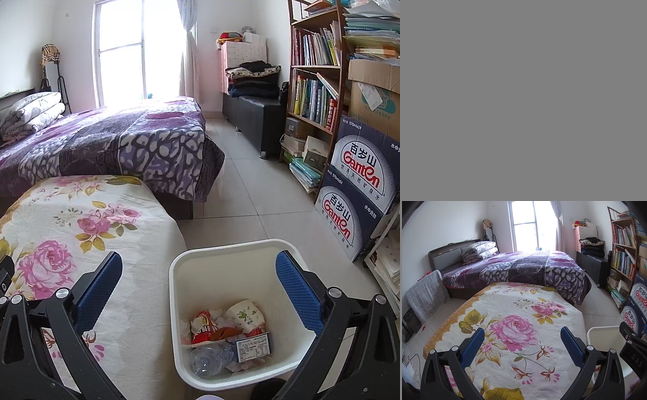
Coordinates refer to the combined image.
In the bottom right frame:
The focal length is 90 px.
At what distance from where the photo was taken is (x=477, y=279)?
2.538 ft

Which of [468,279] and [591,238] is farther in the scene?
[591,238]

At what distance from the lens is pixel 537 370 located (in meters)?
0.19

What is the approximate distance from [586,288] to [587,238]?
162.2 centimetres

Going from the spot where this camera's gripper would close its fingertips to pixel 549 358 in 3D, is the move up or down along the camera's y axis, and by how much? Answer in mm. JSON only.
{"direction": "down", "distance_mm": 119}

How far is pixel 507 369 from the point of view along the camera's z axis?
20.2 cm

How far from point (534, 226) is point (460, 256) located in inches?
79.73

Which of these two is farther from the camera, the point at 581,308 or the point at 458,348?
the point at 581,308

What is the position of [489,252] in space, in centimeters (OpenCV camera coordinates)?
(-68.5, -101.1, 165.0)

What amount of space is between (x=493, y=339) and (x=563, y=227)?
270.0cm

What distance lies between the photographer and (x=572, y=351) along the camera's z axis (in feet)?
0.25

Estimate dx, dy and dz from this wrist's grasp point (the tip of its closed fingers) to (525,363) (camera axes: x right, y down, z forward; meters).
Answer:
(0.009, 0.128, 0.084)

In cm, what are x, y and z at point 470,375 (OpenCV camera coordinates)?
(-14.8, 20.8, 17.7)

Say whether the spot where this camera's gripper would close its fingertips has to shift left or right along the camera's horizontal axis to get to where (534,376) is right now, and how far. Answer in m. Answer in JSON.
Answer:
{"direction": "right", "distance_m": 0.029}

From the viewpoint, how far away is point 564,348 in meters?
0.23

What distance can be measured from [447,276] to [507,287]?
3.416ft

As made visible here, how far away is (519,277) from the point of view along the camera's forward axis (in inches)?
25.18

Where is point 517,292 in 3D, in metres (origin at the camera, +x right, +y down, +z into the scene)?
(-0.029, -0.051, 0.502)

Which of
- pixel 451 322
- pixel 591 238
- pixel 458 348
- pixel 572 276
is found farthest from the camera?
pixel 591 238

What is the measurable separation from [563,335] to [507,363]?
192 mm

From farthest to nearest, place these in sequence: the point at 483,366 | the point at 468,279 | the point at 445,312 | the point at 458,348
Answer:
the point at 445,312
the point at 468,279
the point at 483,366
the point at 458,348

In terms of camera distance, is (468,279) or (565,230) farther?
(565,230)

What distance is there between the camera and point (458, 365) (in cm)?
4.4

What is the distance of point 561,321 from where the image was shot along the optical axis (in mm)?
319

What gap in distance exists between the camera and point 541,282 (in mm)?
602

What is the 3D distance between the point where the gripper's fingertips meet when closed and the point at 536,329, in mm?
193

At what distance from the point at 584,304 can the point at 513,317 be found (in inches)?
29.66
